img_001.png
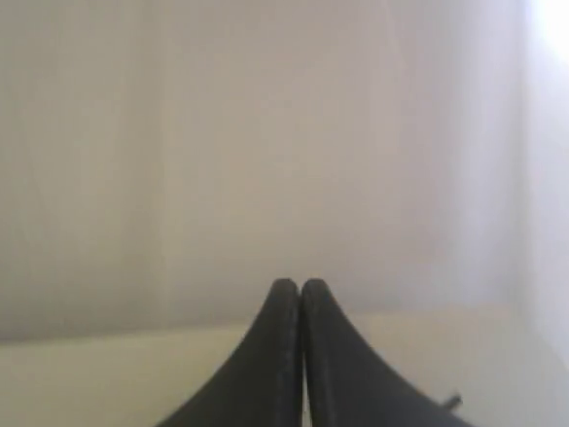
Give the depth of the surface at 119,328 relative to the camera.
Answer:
around 86.5cm
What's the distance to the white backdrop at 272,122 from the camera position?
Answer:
around 77.9cm
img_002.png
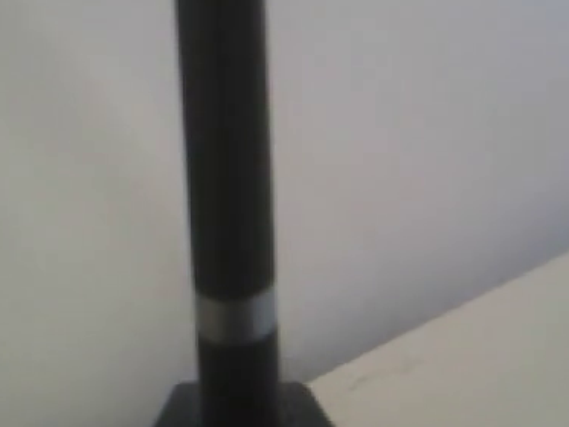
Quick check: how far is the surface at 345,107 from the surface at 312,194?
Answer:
around 8.3cm
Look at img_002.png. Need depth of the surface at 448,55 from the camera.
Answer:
around 55.3cm
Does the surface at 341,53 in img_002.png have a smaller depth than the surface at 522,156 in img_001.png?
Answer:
yes
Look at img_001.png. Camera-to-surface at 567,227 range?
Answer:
around 78.7cm
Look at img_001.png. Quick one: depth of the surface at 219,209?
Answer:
around 81.6cm
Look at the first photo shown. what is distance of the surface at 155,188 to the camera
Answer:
around 81.4cm
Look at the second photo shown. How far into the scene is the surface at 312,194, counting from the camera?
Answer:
around 62.5cm
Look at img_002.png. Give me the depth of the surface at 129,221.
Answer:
around 64.1cm
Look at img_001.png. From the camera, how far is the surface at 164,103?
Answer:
around 78.1cm
